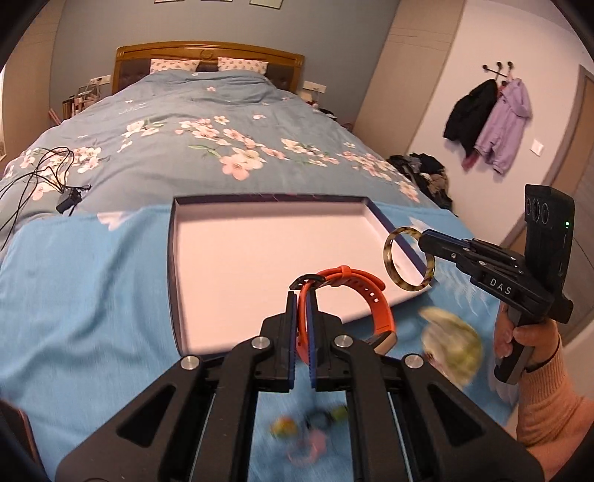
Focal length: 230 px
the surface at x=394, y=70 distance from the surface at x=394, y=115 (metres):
0.544
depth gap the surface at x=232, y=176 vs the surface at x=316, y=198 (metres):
0.134
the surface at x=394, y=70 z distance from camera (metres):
1.736
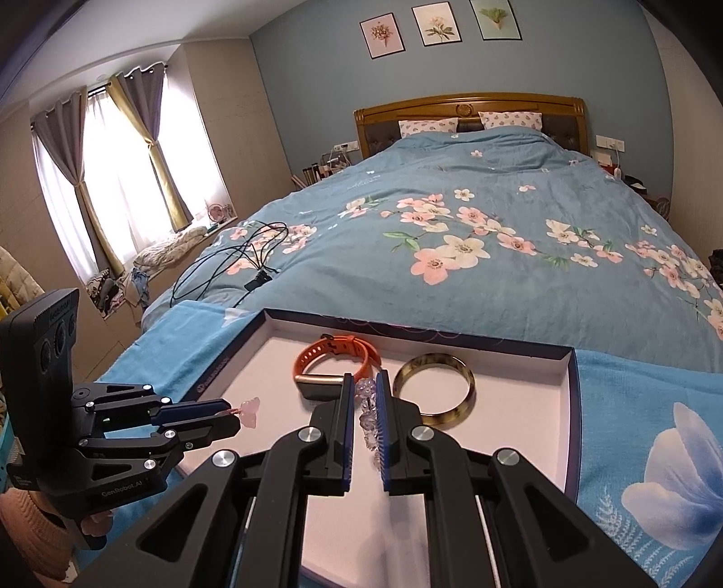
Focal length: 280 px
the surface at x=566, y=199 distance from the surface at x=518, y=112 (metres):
1.129
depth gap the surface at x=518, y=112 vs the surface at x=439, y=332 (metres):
1.015
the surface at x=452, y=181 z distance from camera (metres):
0.791
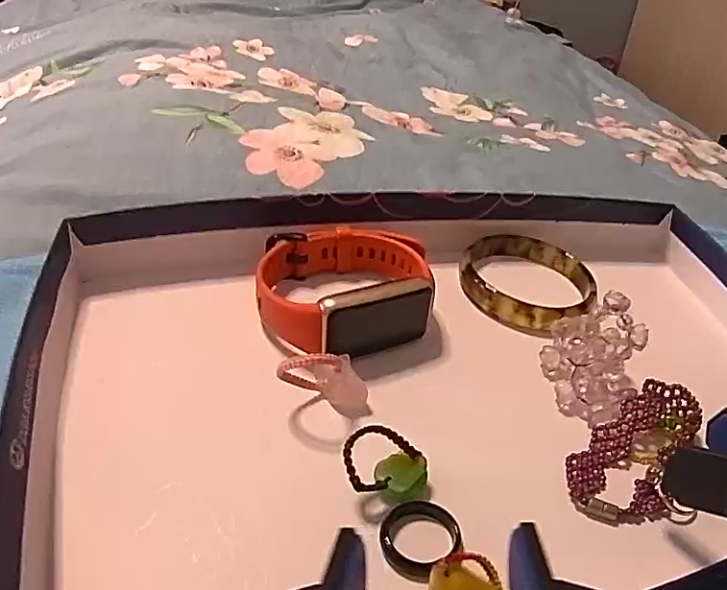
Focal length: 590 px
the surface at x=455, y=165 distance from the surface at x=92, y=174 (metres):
0.307
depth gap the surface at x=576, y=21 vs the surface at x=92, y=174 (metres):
1.841
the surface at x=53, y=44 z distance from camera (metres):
0.763
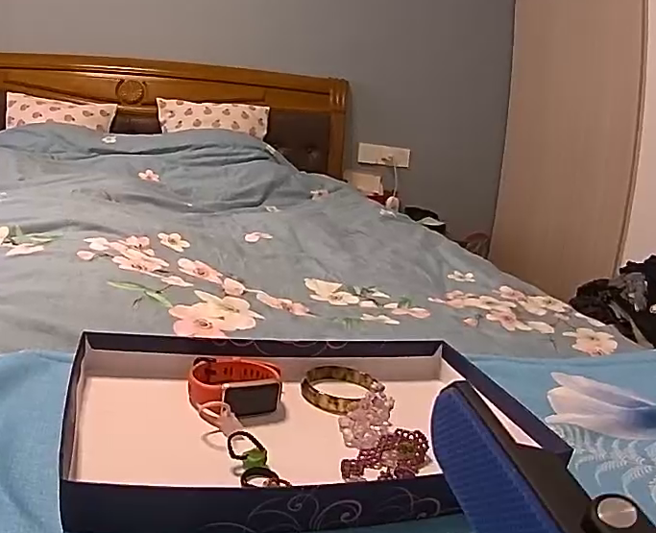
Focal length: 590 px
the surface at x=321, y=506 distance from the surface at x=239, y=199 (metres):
1.573
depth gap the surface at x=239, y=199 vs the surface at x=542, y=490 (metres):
1.719
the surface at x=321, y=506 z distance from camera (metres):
0.283
